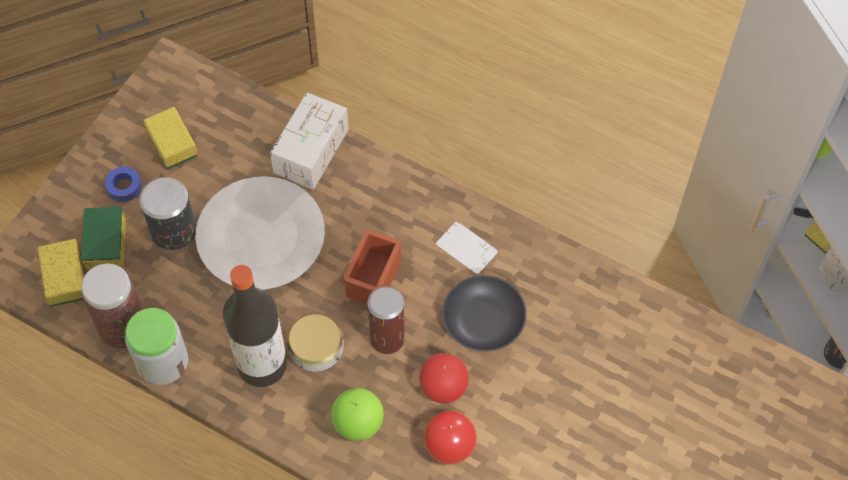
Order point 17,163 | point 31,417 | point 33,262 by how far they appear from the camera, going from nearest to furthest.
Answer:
point 33,262 → point 31,417 → point 17,163

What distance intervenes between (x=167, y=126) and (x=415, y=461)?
693 millimetres

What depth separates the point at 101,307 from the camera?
210.8 centimetres

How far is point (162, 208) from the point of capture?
2224 mm

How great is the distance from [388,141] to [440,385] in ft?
4.602

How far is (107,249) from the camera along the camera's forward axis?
2.272 m

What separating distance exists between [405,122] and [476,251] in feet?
4.003

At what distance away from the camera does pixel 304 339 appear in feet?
7.229

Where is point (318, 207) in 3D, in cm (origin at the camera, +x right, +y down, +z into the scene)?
(-16.9, -5.2, 233.3)

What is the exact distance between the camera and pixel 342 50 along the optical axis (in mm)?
3589

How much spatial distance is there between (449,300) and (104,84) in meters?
1.346

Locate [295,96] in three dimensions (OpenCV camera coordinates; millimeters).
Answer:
(-310, -347, 3524)

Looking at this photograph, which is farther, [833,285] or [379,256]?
[833,285]

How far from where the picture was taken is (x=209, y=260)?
228.9cm

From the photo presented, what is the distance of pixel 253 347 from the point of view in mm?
2075

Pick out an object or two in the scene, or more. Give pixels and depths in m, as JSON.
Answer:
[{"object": "sponge", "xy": [170, 138], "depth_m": 2.371}, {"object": "jar", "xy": [156, 346], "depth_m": 2.108}]

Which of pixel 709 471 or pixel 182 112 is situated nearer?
pixel 709 471

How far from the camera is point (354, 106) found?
3511 millimetres
